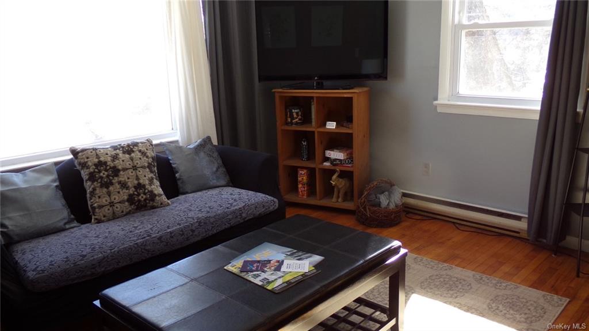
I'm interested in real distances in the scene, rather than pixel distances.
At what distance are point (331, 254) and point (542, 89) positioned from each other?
202 centimetres

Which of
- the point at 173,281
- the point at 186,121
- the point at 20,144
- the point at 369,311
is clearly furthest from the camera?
the point at 186,121

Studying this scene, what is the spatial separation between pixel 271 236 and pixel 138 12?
2108mm

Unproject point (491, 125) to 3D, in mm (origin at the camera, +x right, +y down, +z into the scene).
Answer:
(1375, -277, 3389)

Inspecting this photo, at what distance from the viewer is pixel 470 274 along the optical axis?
2.84 meters

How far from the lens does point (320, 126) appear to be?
3914 mm

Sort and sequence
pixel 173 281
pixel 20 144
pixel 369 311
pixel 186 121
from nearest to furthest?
pixel 173 281 < pixel 369 311 < pixel 20 144 < pixel 186 121

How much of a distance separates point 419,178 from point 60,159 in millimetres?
2616

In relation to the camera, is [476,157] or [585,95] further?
[476,157]

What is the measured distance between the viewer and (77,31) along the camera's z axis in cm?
321

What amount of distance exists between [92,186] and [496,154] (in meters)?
2.66

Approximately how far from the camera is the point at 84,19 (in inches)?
127

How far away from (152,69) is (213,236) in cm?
153

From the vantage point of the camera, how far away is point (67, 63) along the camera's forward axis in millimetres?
3188

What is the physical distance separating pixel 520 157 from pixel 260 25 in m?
2.19

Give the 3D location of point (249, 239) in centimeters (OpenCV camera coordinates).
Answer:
(-21, 35, 229)

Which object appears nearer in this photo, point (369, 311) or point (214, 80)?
point (369, 311)

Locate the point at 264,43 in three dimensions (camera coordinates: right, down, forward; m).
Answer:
(-0.24, -0.99, 3.94)

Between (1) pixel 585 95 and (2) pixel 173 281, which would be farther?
(1) pixel 585 95

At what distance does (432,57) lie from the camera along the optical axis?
3.60 metres

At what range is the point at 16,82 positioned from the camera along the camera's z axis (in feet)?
9.77

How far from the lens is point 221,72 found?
3867 mm

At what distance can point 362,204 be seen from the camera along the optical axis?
3.66m
